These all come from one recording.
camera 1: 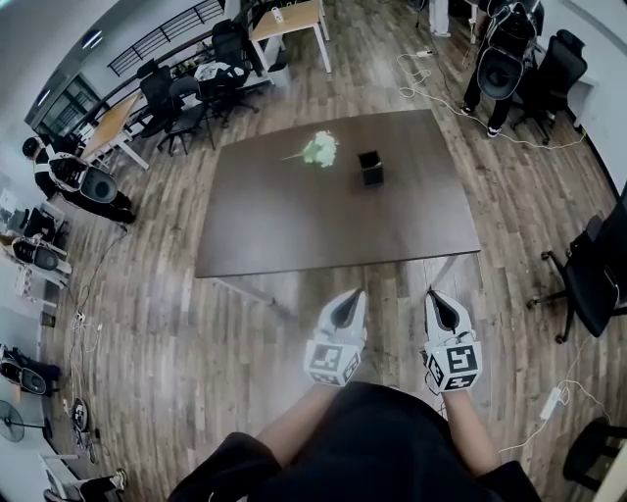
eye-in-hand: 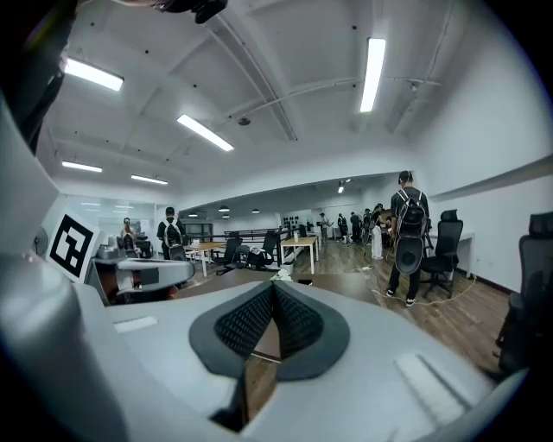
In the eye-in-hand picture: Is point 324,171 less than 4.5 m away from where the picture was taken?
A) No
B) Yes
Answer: B
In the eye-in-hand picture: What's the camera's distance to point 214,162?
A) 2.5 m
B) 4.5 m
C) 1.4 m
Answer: B
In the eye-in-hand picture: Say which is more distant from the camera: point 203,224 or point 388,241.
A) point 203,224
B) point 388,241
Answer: A
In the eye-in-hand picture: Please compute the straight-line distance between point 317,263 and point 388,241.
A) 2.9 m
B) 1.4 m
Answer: A
